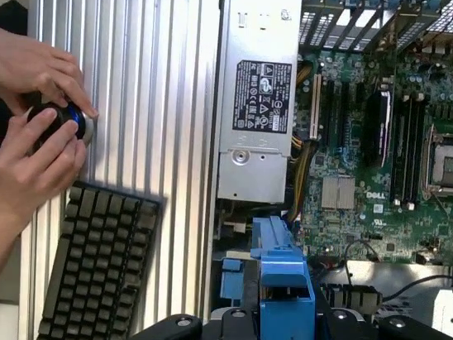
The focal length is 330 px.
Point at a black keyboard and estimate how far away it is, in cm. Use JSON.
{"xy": [107, 229], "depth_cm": 44.4}
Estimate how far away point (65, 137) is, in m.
0.412
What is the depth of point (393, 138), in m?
0.453
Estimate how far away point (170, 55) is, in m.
0.467
